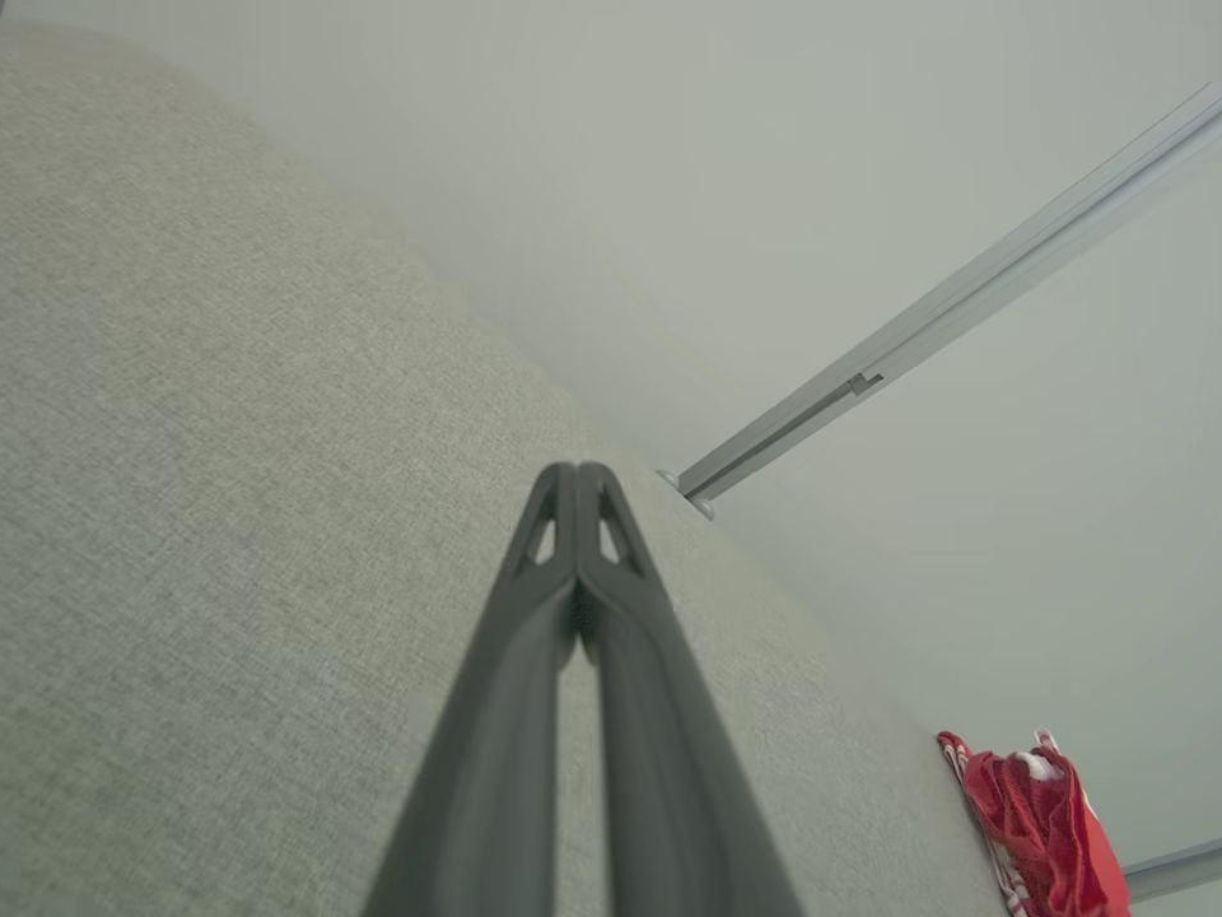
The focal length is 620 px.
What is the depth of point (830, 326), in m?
0.686
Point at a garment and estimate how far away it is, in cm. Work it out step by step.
Pixel: (1039, 822)
Endpoints: (988, 844), (1088, 802)
Size in pixels = √((1088 − 988)² + (844 − 802)²) = 108 px
True size ≈ 7.8 cm
Distance = focal length × true size ÷ size in pixels = 620 × 7.8 ÷ 108 = 44.8 cm
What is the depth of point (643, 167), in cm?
63.8
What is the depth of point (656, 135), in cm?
62.1
